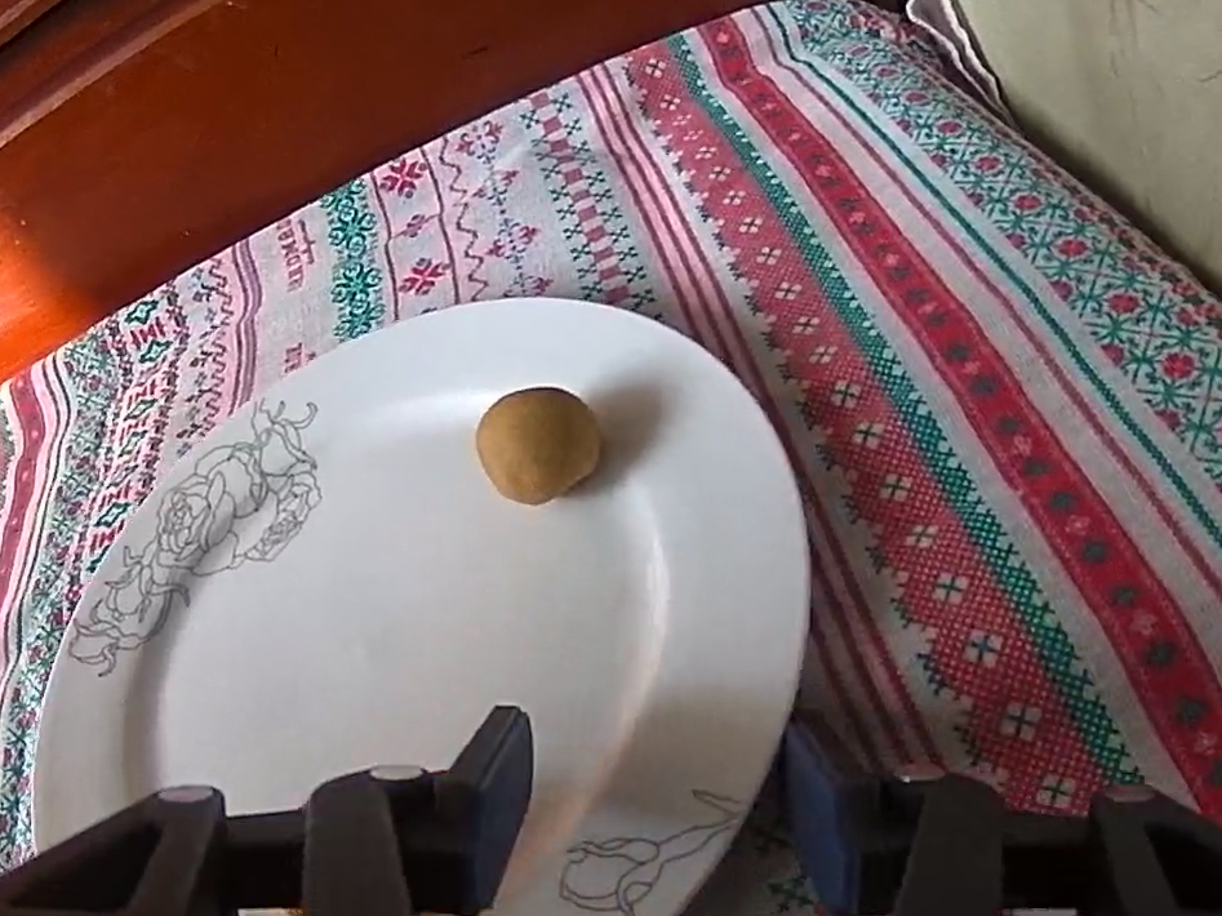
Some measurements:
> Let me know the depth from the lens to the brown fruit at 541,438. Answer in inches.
8.1
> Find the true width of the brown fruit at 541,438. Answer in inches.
1.1
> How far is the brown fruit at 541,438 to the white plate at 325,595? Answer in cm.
7.0
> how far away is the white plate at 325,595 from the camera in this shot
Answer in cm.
22.6
